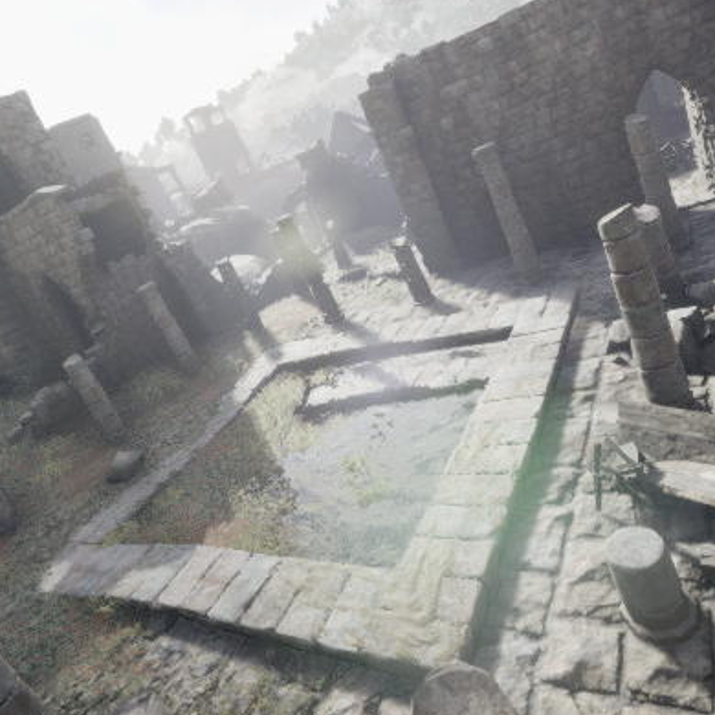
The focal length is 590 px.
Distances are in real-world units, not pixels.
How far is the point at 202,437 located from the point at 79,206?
893 cm

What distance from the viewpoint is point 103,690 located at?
895 centimetres

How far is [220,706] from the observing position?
26.1 ft

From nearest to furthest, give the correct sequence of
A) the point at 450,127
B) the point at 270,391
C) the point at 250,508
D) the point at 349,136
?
1. the point at 250,508
2. the point at 270,391
3. the point at 450,127
4. the point at 349,136

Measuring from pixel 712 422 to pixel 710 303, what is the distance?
3.68 metres

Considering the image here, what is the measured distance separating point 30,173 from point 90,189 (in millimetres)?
3478

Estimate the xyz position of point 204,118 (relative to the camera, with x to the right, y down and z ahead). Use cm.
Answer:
(-1571, -2458, 5723)

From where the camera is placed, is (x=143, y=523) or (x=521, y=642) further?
(x=143, y=523)

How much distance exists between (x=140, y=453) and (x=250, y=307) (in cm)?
788

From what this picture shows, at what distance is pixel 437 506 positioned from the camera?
9170 mm

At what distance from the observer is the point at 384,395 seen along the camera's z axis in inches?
569

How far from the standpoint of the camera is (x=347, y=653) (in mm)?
7583

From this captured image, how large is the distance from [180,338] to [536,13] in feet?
46.4

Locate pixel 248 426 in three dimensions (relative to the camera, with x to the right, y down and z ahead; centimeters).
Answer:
(-289, 173, 1554)

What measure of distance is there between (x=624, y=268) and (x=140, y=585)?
366 inches

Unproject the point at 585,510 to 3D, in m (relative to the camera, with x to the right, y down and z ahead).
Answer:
(3.07, 2.02, 8.32)

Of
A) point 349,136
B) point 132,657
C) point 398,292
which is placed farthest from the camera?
point 349,136

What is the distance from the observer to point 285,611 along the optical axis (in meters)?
8.48

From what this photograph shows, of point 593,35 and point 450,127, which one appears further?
point 450,127

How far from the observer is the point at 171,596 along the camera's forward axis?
973 centimetres

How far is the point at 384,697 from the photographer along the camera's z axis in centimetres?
717

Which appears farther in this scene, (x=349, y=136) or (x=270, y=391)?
(x=349, y=136)

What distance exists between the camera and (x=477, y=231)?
1924cm
